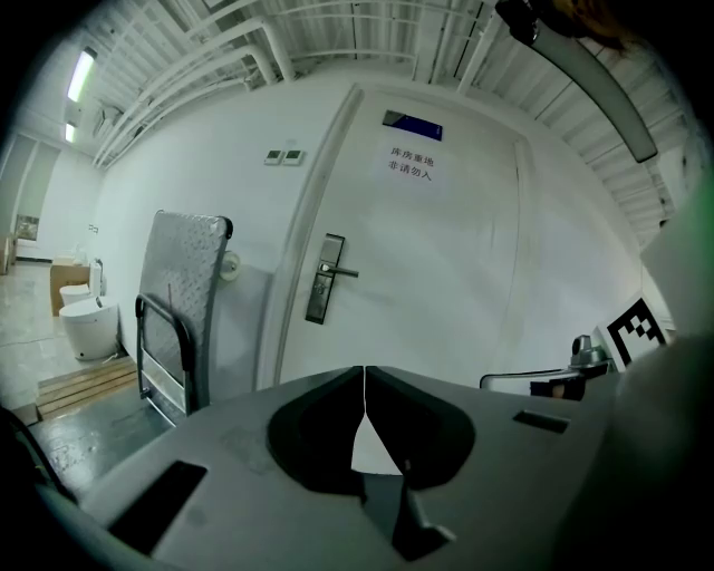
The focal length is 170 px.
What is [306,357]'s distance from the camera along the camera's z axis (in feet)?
1.957

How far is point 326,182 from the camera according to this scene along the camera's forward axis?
23.61 inches

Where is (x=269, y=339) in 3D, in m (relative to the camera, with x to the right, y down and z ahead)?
(-0.359, 0.220, 0.609)

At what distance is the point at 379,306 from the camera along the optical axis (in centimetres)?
59.1

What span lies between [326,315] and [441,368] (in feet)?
1.621

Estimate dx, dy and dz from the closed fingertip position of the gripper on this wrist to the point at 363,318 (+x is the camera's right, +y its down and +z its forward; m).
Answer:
(0.005, 0.067, 0.482)

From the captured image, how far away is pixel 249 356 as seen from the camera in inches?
24.55

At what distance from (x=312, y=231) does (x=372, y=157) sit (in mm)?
390

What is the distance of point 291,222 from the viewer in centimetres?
61.0

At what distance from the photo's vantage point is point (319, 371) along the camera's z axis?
59.4cm

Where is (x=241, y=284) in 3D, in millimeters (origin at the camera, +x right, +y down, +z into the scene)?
(-501, 1, 631)

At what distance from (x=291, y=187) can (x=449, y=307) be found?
2.603 ft

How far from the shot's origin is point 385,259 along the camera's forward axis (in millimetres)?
591

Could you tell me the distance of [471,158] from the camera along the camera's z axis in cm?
58.5

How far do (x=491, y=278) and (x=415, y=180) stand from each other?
0.502m

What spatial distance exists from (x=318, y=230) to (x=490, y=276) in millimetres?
704

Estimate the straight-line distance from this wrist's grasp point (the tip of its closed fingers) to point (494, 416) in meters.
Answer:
0.080

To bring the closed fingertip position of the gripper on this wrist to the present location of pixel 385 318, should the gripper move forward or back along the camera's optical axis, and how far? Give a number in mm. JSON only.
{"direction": "forward", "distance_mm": 481}

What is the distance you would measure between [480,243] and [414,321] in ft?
1.368

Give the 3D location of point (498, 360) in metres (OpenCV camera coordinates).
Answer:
(0.610, 0.336, 0.582)

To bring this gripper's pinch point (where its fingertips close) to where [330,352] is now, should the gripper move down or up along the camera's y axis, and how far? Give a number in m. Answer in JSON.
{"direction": "down", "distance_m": 0.200}

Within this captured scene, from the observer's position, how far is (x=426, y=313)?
23.16 inches
